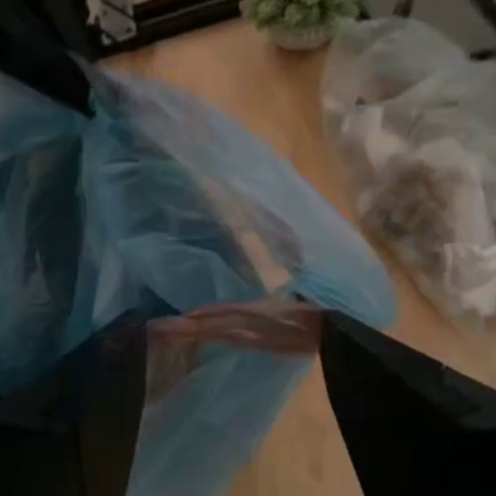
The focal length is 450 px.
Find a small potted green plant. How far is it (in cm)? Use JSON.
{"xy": [298, 21], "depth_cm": 48.7}
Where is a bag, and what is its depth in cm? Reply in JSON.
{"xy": [484, 150], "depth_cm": 37.6}
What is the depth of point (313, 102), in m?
0.532
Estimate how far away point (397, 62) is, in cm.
45.4
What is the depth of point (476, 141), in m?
0.379
